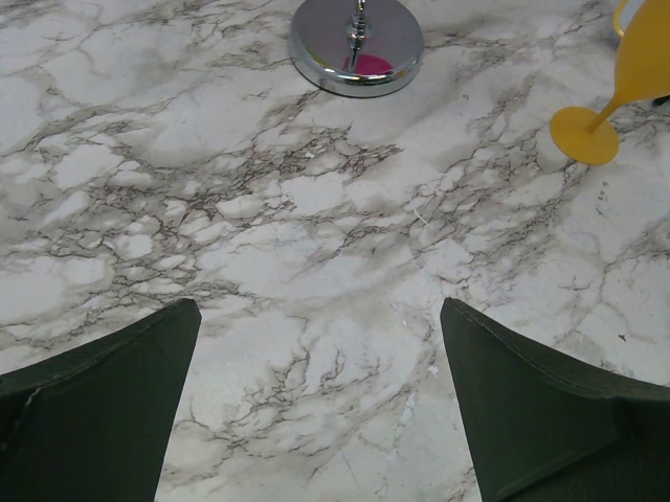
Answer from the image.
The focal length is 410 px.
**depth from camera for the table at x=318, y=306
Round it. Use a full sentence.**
The camera is separated from the table at x=318, y=306 by 34 centimeters.

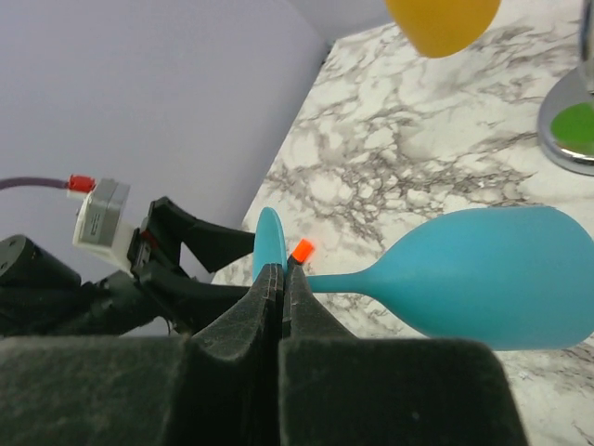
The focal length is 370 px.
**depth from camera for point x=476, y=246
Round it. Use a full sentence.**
The camera is separated from point x=476, y=246 by 17 centimeters.

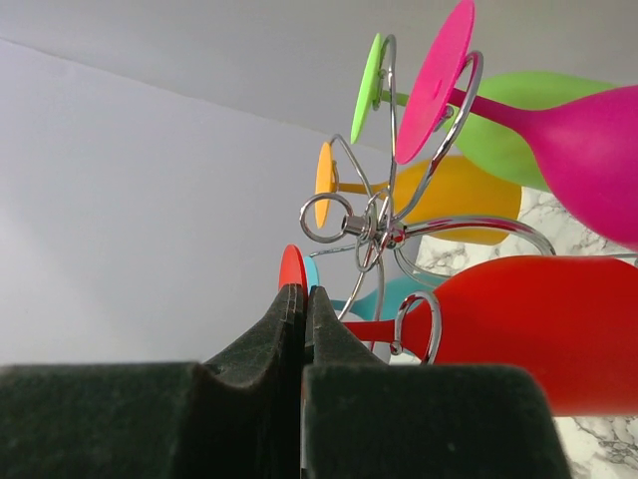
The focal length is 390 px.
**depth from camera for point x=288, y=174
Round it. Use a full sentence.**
The camera is separated from point x=288, y=174 by 84 centimeters.

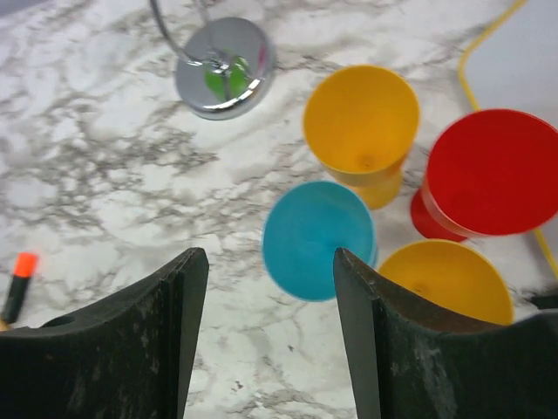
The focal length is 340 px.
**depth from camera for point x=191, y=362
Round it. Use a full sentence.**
The camera is separated from point x=191, y=362 by 12 centimeters.

